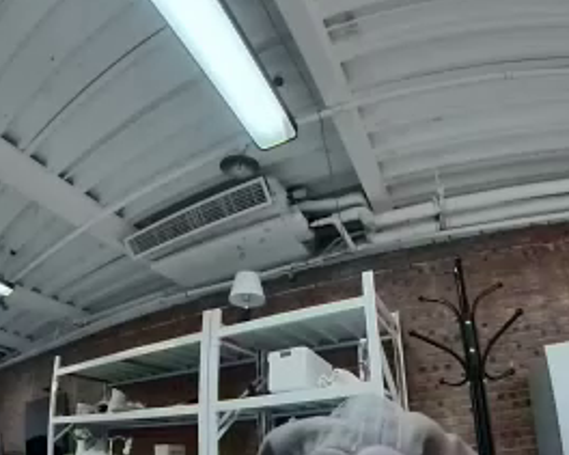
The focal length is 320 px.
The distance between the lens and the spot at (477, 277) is 189.4 cm.
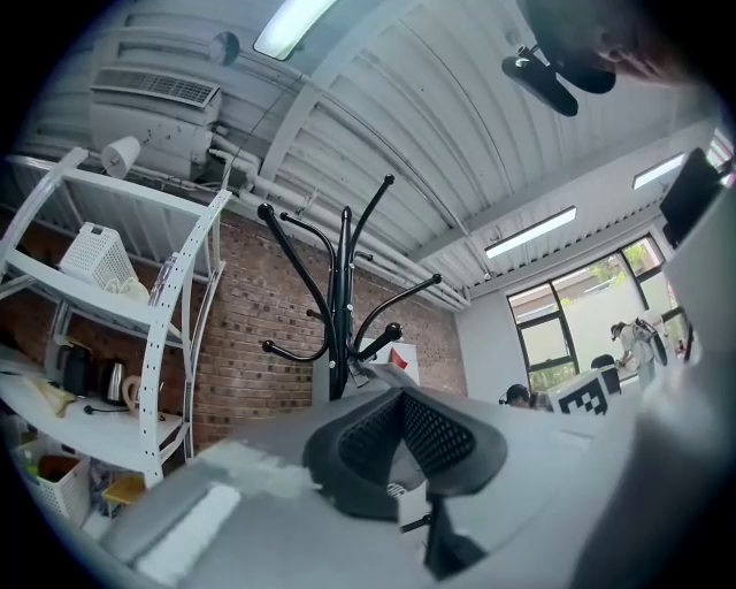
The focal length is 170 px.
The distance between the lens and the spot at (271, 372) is 101.5 cm.
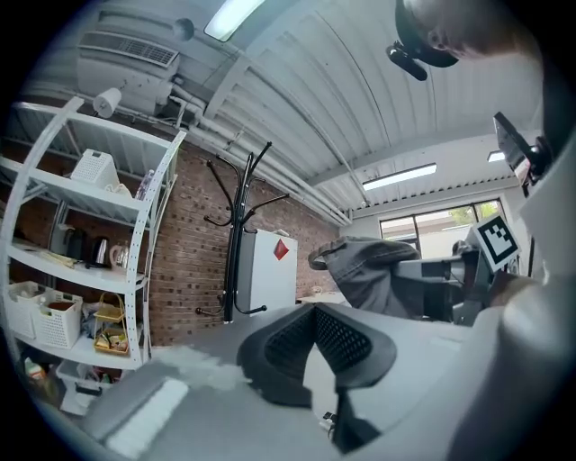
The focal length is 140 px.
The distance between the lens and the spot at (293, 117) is 132.4 cm.
